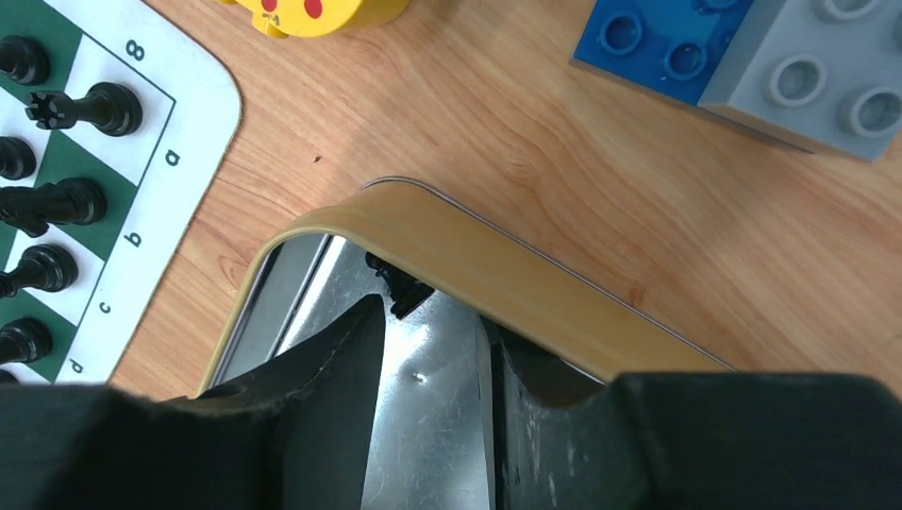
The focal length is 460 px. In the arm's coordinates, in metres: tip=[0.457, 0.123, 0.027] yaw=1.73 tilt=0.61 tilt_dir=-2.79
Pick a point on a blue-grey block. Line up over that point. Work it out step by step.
Blue-grey block: pixel (806, 80)
Where the gripper would land: (430, 303)
Gap right in the picture ≈ 0.082 m
Gap up in the picture ≈ 0.066 m
Picture right, in the arm's axes = (cos(yaw), sin(yaw)) = (cos(1.73), sin(1.73)) = (-0.159, 0.987)
Picture up, in the arm's axes = (-sin(yaw), cos(yaw)) = (-0.987, -0.159)
Move = gap right × picture right + gap up × picture up = 0.082 × (-0.159, 0.987) + 0.066 × (-0.987, -0.159) = (-0.078, 0.070) m
Goal = tip + move = (0.457, 0.123) + (-0.078, 0.070) = (0.379, 0.193) m
Distance to move = √((-0.078)² + 0.070²) = 0.105 m
Lined up to begin with (within 0.02 m)? 0.105 ≥ 0.02, so no
